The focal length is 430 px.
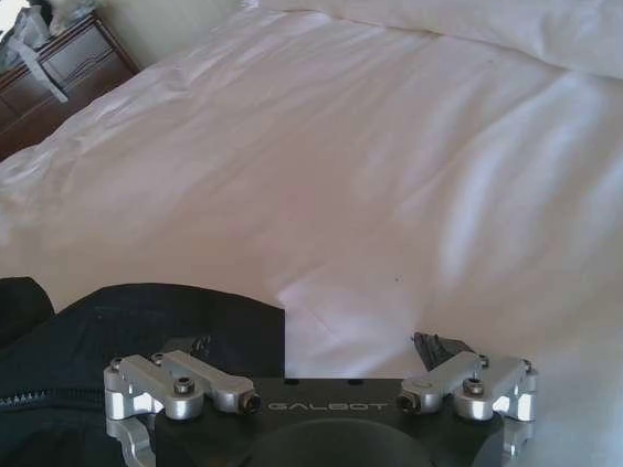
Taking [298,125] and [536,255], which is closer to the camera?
[536,255]

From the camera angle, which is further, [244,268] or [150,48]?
[150,48]

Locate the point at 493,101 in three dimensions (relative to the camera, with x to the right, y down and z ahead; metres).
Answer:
(0.127, -0.093, 0.308)

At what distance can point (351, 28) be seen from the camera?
56.8 centimetres

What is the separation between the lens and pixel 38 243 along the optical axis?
579 mm

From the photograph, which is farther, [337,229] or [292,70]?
[292,70]

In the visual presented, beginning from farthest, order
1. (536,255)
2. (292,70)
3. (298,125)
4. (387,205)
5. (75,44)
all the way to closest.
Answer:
1. (75,44)
2. (292,70)
3. (298,125)
4. (387,205)
5. (536,255)

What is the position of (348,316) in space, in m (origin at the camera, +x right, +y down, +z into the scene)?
(0.021, 0.046, 0.242)

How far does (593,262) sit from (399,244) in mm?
96

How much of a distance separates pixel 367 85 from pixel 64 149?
91.1cm

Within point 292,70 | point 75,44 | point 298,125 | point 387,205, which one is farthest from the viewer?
point 75,44

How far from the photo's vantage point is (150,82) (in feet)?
3.92

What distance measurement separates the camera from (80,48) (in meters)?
2.56

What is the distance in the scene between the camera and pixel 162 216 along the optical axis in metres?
0.44

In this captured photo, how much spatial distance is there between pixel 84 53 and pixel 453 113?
2895 millimetres

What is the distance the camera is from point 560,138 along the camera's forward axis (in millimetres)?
256

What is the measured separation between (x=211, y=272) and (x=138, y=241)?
0.472 ft

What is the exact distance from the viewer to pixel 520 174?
25.0 centimetres

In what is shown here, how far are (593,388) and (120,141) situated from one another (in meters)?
0.79

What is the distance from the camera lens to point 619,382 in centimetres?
16.5

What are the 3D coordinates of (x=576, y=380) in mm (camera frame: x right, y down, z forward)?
(104, 58, 173)

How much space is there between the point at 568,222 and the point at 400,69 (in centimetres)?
24.8

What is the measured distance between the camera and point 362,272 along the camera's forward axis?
0.26 m
